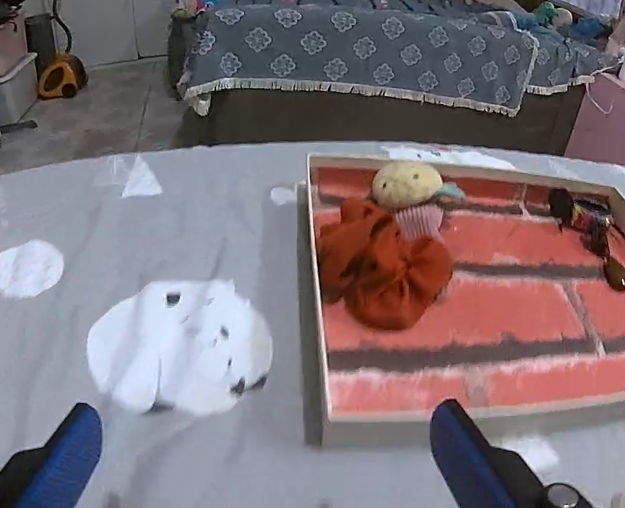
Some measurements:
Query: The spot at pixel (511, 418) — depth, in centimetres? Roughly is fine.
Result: Maybe 20 cm.
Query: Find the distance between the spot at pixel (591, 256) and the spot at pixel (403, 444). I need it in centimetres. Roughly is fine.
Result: Roughly 27 cm in a straight line.
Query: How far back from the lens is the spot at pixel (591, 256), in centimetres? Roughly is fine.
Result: Somewhere near 35 cm.
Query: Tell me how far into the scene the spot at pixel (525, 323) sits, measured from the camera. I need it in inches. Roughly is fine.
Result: Estimated at 11 in.
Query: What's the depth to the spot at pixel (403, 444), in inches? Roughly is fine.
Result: It's 8 in away.
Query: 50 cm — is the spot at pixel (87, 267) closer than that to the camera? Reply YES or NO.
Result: YES
